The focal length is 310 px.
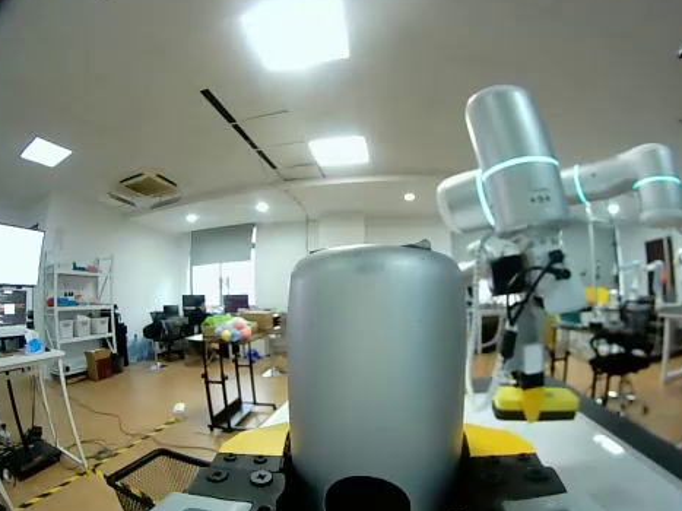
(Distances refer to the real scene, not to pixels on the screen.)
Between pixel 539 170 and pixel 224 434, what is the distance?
2.481 metres

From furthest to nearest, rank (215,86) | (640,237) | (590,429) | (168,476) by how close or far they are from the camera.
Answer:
(640,237) → (215,86) → (590,429) → (168,476)

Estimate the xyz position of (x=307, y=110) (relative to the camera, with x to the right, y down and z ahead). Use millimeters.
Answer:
(-333, -1318, 2579)

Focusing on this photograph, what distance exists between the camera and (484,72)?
189.9 centimetres

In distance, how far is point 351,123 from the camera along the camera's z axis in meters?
2.845

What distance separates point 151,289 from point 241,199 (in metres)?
2.432

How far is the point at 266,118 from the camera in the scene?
2650mm

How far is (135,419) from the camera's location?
6.533 feet

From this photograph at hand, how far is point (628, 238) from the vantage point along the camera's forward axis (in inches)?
137.65

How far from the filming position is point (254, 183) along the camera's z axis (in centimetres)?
423.2

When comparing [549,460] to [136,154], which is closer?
[549,460]

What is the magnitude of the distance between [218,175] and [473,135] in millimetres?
4013

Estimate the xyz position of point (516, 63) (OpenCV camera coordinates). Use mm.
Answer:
(1215, -1498, 1708)

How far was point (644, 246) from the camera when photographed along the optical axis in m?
3.401

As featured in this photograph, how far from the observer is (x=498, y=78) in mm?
1928

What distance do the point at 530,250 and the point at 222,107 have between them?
2739mm

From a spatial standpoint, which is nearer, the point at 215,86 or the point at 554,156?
the point at 554,156

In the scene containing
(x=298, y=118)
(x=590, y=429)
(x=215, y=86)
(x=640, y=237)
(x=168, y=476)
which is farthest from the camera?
(x=640, y=237)

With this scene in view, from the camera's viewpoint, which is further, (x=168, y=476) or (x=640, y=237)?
(x=640, y=237)

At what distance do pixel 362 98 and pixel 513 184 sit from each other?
2.485 meters

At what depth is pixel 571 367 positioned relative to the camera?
265.8cm

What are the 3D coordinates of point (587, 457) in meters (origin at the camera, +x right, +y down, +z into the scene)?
(0.321, 0.261, 0.242)

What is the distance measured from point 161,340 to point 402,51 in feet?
16.065
